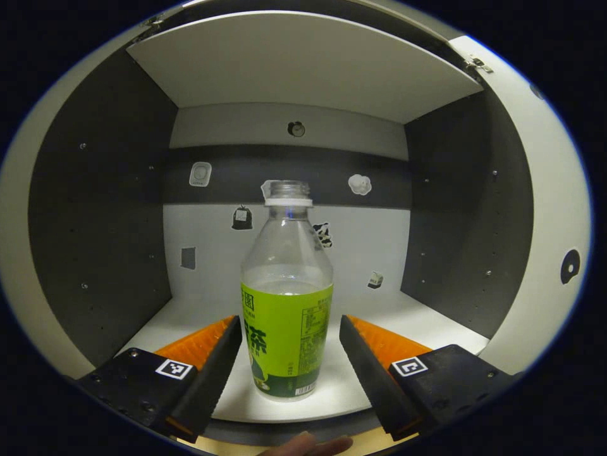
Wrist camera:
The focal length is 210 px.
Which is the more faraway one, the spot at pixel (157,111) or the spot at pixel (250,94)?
The spot at pixel (250,94) is further.
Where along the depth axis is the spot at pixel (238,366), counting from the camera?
17.0 cm or so.
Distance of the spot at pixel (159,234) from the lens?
I'd estimate 28.1 cm.
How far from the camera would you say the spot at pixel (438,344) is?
Estimated at 19.3 cm.
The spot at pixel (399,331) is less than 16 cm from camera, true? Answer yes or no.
No.
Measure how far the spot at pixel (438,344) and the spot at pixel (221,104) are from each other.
58.0 cm or so.
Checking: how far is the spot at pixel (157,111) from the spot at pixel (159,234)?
23.8 cm or so.
